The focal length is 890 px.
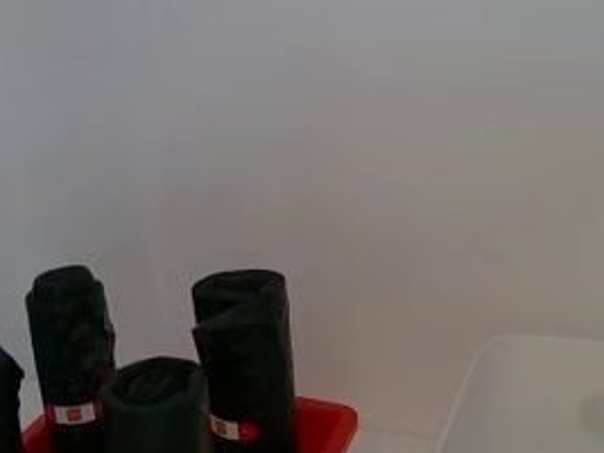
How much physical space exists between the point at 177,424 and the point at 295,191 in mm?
270

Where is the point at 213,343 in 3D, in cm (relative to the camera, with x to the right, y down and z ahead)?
(-4.2, 5.7, 43.0)

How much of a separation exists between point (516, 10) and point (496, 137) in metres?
0.073

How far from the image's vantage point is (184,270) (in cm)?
62.9

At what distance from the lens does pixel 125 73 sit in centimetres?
59.6

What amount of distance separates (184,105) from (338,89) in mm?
105

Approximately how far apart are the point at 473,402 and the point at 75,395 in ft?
0.681

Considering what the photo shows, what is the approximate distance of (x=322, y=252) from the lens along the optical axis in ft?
1.940

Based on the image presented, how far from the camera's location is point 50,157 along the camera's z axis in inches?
24.93

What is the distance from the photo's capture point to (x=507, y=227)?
545mm

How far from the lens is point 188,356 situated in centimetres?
65.0

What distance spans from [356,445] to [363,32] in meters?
0.274

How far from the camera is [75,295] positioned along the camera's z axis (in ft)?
1.495

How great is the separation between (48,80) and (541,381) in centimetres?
37.8

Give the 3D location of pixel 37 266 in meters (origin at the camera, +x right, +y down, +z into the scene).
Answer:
(-0.195, 0.030, 0.667)

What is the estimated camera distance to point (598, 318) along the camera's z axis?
0.544 metres

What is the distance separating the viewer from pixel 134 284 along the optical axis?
0.646 m

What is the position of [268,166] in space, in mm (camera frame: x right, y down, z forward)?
(-21, -38, 584)
